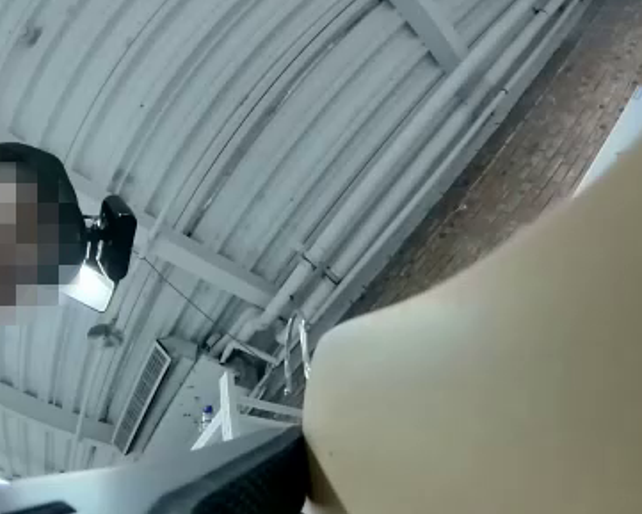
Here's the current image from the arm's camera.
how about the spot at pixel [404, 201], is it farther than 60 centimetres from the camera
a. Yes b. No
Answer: a
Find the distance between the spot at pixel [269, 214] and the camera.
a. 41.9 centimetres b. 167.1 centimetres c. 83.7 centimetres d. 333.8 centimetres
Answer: b
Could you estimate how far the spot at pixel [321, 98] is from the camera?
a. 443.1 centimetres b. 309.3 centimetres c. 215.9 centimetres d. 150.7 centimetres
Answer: d
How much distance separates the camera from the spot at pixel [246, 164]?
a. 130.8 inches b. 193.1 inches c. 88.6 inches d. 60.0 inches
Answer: d
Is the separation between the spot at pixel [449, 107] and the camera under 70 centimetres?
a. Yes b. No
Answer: b
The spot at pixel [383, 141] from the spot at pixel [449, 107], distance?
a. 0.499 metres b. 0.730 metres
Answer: a
